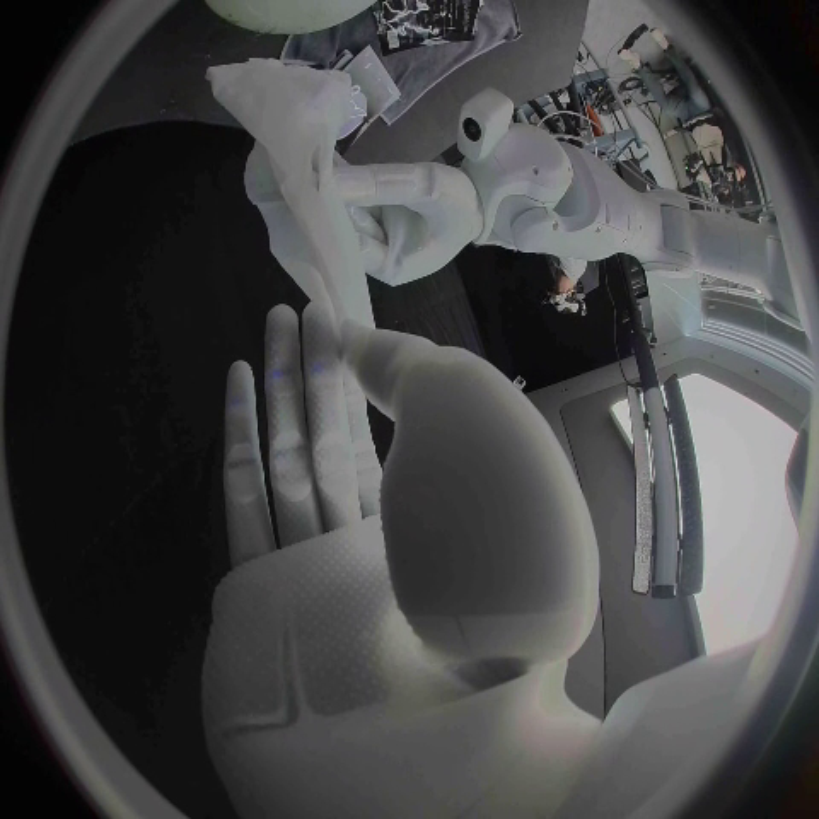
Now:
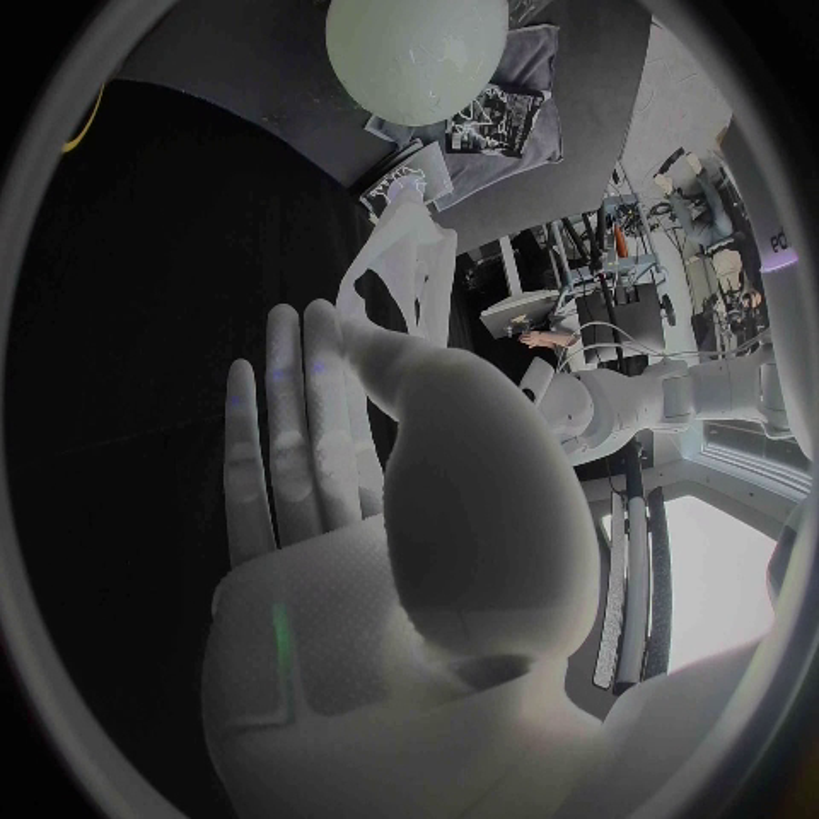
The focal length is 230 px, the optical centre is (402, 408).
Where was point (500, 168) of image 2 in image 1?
[451, 57]
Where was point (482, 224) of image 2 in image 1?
[441, 125]
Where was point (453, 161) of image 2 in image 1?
[393, 62]
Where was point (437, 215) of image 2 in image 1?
[389, 130]
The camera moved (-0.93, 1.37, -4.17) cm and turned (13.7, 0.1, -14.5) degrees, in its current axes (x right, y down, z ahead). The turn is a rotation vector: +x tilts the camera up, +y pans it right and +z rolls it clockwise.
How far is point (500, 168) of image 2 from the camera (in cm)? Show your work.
Match in image 1: (451, 57)
Lens distortion: too large to triangulate
Depth by eye ≈ 35.9 cm
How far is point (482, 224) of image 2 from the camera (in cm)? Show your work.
Match in image 1: (441, 125)
Lens distortion: too large to triangulate
Depth by eye ≈ 55.4 cm
